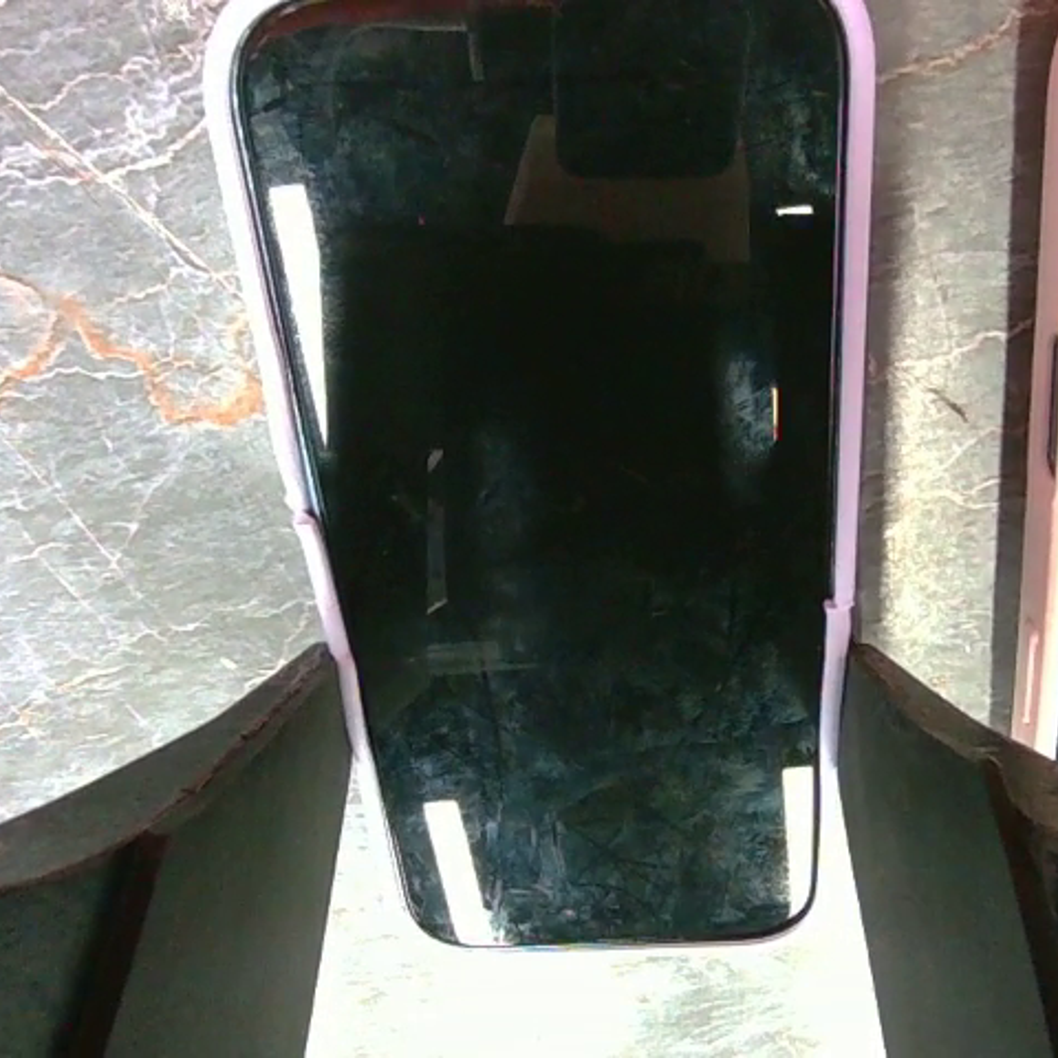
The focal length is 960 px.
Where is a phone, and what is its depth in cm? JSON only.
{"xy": [545, 186], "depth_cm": 10.7}
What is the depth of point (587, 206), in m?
0.11
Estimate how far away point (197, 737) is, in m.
0.10
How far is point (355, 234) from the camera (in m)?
0.11
